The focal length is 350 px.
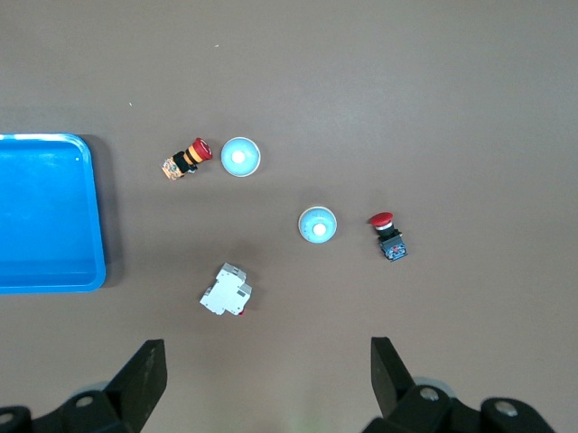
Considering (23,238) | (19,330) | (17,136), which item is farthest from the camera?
(19,330)

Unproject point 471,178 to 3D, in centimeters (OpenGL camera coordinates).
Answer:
(30.9, 6.8, -59.3)

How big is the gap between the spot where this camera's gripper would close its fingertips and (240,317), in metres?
0.50

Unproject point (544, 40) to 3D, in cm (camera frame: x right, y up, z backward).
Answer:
(40.2, 28.3, -55.1)

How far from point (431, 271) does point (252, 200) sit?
34.3cm

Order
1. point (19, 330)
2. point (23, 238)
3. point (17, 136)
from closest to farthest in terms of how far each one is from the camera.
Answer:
point (17, 136), point (23, 238), point (19, 330)

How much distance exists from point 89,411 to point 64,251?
606 millimetres

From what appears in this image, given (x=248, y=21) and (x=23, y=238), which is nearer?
(x=248, y=21)

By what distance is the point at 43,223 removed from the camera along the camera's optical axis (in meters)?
0.59

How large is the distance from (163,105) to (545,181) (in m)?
0.66

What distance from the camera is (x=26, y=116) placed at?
560 millimetres

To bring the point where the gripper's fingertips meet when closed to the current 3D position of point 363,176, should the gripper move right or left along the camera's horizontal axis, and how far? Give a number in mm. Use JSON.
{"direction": "right", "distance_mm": 133}

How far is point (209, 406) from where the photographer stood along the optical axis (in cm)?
67.5

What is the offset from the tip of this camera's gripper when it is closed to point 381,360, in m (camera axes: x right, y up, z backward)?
(0.045, 0.006, 0.034)

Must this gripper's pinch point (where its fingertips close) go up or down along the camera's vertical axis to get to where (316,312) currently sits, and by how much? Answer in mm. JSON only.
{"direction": "down", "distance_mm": 113}

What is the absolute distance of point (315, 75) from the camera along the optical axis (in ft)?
1.83

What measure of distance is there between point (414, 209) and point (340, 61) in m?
0.28

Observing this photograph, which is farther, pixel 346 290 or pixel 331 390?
pixel 331 390

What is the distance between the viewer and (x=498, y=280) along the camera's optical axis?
63.1 cm

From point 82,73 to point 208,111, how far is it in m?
0.20

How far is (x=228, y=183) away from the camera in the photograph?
23.21 inches

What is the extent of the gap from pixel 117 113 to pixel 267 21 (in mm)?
281

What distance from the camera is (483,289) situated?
63.4 centimetres

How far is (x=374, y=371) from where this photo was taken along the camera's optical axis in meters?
0.14

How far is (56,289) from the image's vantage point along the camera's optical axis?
0.58 m

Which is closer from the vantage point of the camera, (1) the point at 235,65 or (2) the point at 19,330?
(1) the point at 235,65

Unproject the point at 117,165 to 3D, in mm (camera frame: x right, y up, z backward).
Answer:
(-288, 87, -579)
